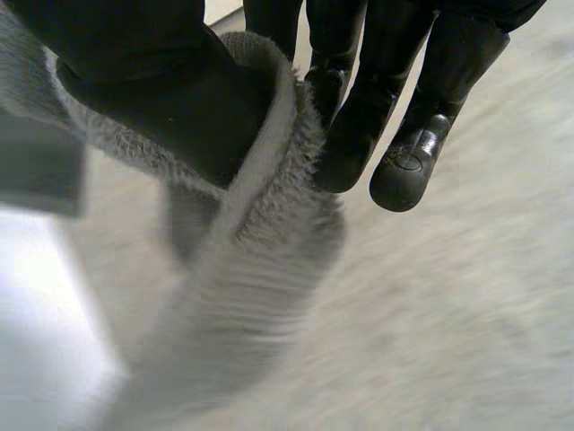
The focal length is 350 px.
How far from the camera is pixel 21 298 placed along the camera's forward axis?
49.5 centimetres

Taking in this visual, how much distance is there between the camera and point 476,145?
661mm

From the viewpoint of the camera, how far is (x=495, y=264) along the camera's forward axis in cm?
58.4

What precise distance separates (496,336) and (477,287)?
0.252 ft

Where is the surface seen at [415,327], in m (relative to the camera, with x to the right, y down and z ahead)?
(0.212, 0.184, 0.566)

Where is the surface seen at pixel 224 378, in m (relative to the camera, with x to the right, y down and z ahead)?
(-0.096, 0.270, 0.573)

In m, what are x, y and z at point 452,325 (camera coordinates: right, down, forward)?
(0.269, 0.180, 0.560)

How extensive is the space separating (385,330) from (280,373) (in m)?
0.182

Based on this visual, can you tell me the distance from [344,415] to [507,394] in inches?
9.53

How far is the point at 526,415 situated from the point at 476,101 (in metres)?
0.544

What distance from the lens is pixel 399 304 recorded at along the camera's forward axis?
58.1 centimetres

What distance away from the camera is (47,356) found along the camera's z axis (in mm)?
471

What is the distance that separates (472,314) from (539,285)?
0.390ft

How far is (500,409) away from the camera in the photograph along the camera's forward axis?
514 mm

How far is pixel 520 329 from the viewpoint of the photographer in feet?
1.790

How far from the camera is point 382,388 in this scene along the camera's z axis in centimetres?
54.1

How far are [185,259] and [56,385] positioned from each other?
26.7 cm

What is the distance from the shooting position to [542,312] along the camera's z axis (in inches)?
21.66
